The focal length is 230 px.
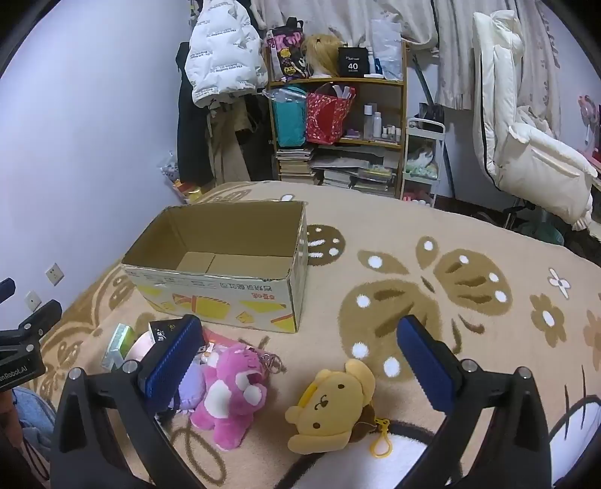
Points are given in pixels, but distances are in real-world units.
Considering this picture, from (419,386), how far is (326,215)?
376 mm

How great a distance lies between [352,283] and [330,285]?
34 millimetres

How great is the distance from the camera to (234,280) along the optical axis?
222 millimetres

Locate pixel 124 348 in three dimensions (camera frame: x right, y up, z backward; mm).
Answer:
(-229, -129, -217)

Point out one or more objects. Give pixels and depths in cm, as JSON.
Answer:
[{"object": "rug", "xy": [413, 233], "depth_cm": 42.7}]

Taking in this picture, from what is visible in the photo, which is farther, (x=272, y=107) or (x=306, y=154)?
(x=306, y=154)

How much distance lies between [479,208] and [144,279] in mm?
1683

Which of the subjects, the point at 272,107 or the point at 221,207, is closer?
the point at 221,207

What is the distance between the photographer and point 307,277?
1.179 feet

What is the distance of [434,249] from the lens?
1.256ft

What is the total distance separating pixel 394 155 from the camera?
3.474 ft

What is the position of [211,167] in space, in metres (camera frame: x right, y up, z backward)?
(-0.485, 0.453, -1.155)

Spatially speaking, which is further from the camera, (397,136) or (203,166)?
(203,166)

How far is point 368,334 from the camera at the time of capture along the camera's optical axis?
0.903 feet

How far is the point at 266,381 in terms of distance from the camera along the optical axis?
239mm

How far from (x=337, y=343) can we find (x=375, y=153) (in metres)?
1.087

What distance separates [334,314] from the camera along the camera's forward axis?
12.00 inches

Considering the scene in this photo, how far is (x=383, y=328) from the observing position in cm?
28.0
